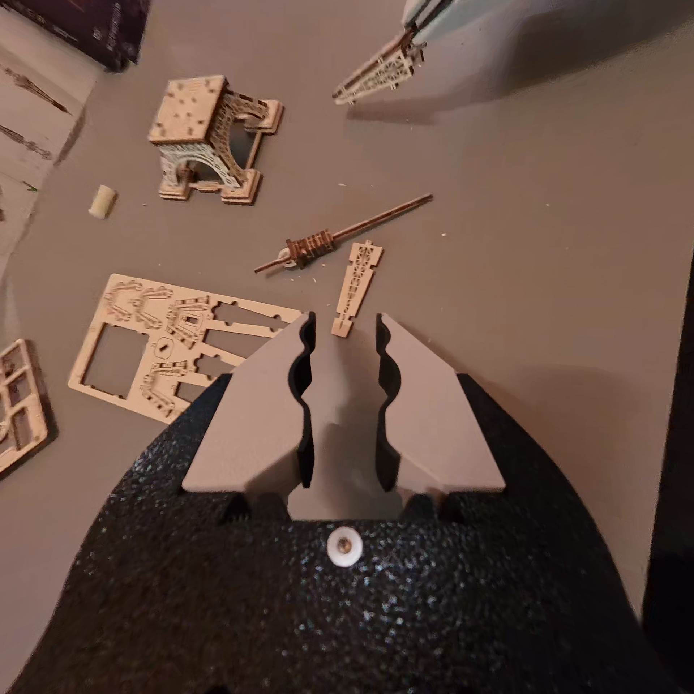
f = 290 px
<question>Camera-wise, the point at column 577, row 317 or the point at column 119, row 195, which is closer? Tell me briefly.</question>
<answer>the point at column 577, row 317</answer>
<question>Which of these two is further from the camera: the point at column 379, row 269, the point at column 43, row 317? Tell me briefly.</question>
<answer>the point at column 43, row 317</answer>
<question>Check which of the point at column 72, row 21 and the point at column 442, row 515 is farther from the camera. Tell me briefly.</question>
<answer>It would be the point at column 72, row 21.</answer>
